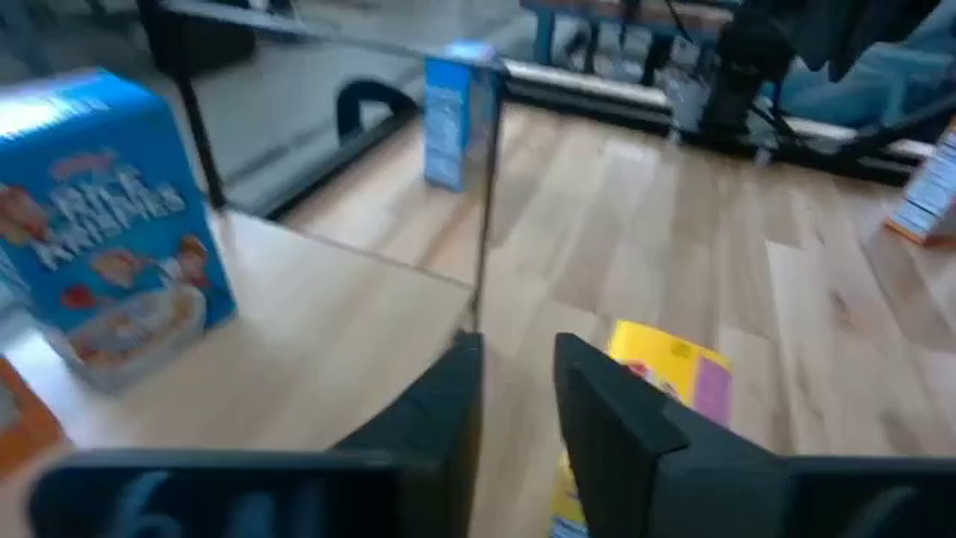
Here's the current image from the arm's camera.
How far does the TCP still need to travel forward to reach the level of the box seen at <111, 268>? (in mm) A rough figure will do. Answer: about 91mm
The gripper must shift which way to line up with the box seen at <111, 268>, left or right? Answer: left
